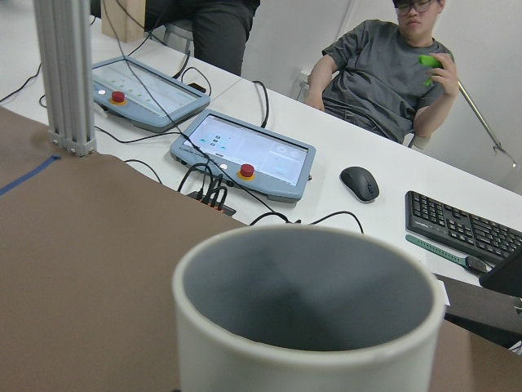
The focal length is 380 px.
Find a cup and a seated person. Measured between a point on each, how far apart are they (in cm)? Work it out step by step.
Cup: at (306, 326), depth ≈ 15.1 cm
Seated person: at (392, 65), depth ≈ 155.1 cm
Gap across the image ≈ 78.1 cm
Depth gap = 155.1 − 15.1 = 140.0 cm
Straight-line distance = √(gap across the image² + depth gap²) = √(78.1² + 140.0²) = 160.3 cm
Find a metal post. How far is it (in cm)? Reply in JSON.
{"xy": [65, 73], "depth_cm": 50.5}
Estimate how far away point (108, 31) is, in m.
1.179
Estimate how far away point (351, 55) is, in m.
1.625
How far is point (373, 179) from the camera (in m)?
0.893
